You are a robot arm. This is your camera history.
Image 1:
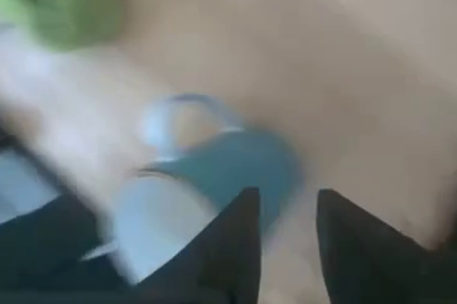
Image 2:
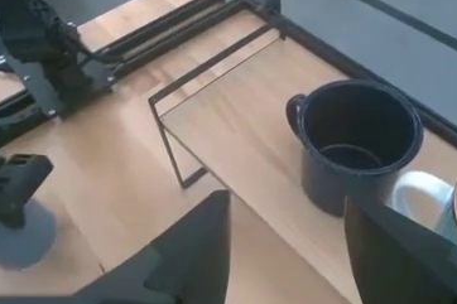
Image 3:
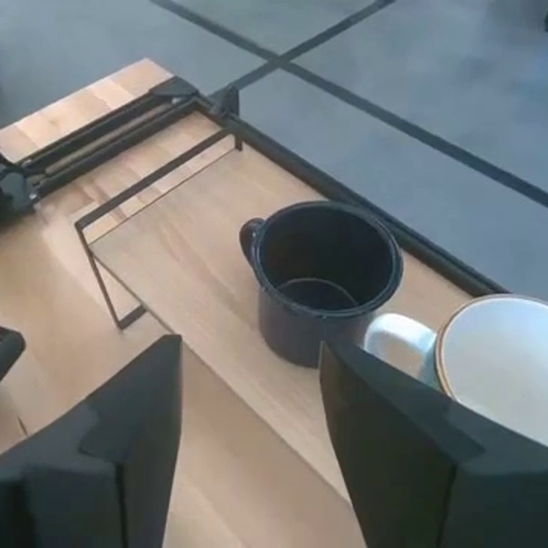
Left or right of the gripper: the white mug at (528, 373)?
right
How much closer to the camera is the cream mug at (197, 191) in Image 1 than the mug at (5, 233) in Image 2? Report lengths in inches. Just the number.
8.6
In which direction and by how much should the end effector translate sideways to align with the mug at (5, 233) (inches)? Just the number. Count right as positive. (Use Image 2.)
-11.1
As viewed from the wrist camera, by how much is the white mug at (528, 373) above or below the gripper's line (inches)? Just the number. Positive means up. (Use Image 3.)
-3.1
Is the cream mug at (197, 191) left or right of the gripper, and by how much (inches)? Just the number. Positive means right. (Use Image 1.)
-1.7
